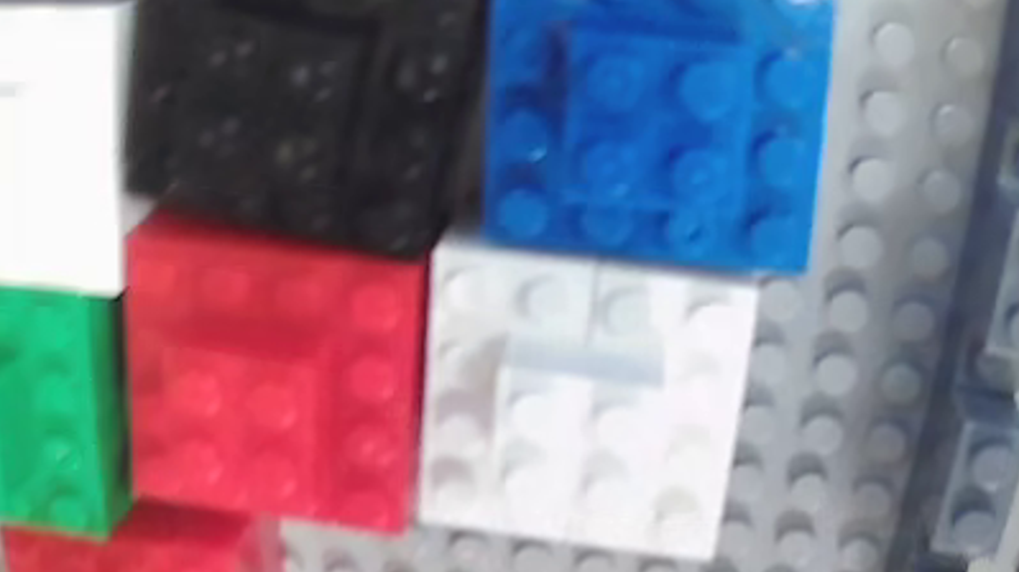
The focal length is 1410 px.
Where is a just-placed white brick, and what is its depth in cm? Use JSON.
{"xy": [591, 409], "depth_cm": 13.5}
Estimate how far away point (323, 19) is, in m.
0.126
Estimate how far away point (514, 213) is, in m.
0.135
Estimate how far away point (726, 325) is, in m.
0.137
